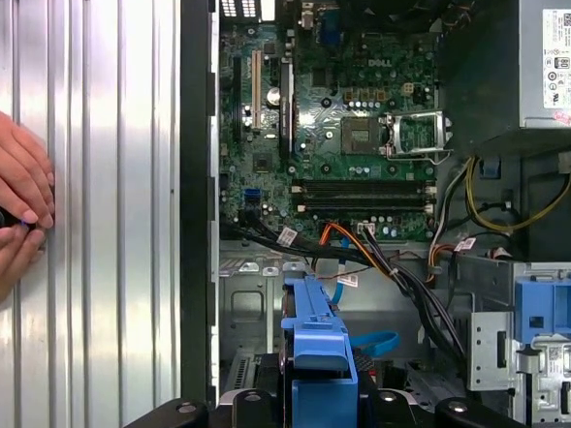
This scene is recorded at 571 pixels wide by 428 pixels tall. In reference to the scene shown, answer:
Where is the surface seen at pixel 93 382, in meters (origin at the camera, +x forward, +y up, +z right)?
(0.440, -0.196, -0.223)

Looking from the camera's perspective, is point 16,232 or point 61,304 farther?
point 61,304

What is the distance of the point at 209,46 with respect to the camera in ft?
0.918

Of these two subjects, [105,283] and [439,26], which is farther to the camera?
[105,283]

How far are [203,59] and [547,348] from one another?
33.6 centimetres

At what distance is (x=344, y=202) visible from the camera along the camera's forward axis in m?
0.427

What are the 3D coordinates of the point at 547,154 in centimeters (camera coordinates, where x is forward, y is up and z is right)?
(40.5, 6.4, 27.9)

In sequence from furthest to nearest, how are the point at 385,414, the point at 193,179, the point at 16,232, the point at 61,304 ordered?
1. the point at 61,304
2. the point at 16,232
3. the point at 193,179
4. the point at 385,414

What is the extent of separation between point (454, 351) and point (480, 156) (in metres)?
0.221

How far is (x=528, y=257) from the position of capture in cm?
43.2

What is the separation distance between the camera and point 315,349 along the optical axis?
0.395 feet

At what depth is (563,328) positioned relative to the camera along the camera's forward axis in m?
0.284

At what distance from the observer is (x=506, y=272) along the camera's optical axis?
303 mm

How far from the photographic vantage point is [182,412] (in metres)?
0.101

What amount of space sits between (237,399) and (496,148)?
0.374 m

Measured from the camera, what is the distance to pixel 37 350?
17.31 inches

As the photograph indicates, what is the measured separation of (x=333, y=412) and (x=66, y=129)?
1.501 feet

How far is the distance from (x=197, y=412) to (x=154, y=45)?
45.1 centimetres

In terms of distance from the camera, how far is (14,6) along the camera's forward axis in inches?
17.79

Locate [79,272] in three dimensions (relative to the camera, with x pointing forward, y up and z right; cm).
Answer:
(44.3, -6.8, -23.9)

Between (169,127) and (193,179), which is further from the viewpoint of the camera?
(169,127)

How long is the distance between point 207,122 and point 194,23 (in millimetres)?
71

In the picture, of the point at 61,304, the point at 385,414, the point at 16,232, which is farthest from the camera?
the point at 61,304
